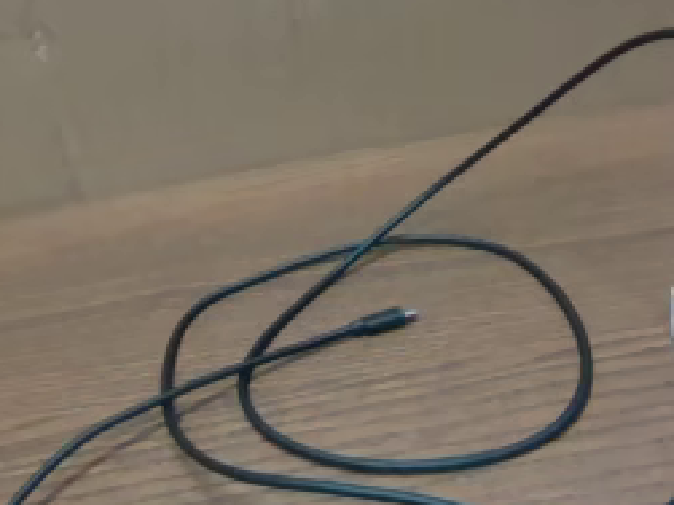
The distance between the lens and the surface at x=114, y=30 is 57.6 cm.
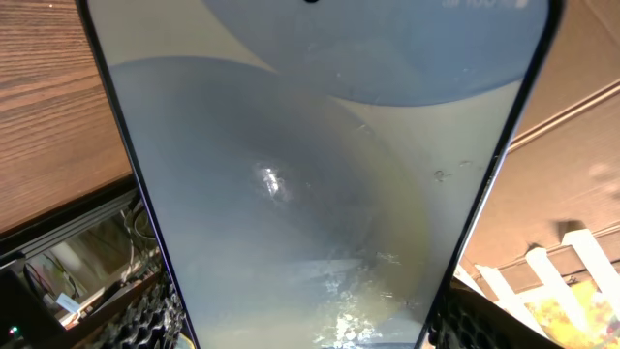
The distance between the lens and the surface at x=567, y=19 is 64.4 cm.
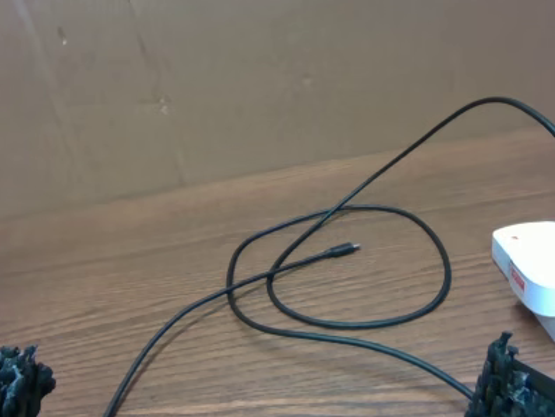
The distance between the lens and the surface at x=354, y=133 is 60.4 cm.
